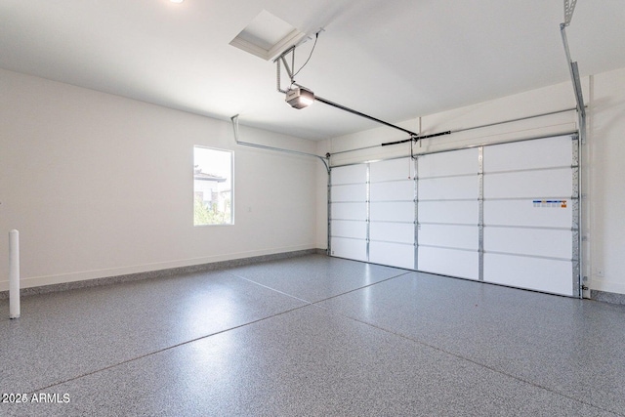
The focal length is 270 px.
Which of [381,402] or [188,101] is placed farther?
[188,101]

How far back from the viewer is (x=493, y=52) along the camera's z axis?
3.14 meters

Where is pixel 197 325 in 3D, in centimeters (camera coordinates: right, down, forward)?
(-120, 123, 285)

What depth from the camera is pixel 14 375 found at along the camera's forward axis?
76.7 inches

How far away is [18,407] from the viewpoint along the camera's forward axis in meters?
1.65

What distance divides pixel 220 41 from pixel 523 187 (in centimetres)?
474

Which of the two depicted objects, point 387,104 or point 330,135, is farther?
point 330,135

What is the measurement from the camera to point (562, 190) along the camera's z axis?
156 inches

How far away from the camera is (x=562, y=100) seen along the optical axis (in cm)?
394

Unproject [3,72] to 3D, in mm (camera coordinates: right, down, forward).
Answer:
(-4064, -1785, 3586)

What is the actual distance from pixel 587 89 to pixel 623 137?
2.60 feet

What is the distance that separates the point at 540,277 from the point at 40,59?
7.36 meters

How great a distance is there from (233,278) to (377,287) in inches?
96.1

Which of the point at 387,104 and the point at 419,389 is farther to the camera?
the point at 387,104

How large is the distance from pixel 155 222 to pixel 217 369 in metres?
3.57

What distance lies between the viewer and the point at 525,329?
277cm

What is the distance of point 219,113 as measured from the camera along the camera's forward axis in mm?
5277

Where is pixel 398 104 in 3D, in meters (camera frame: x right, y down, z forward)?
(1.51, -1.81, 4.77)

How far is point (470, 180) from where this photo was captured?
481 centimetres

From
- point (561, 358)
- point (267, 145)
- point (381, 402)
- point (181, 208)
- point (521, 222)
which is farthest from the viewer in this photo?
point (267, 145)

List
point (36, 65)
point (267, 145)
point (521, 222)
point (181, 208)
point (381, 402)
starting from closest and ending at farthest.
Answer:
point (381, 402) → point (36, 65) → point (521, 222) → point (181, 208) → point (267, 145)

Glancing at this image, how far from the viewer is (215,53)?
10.4 ft

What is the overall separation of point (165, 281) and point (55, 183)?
211 centimetres
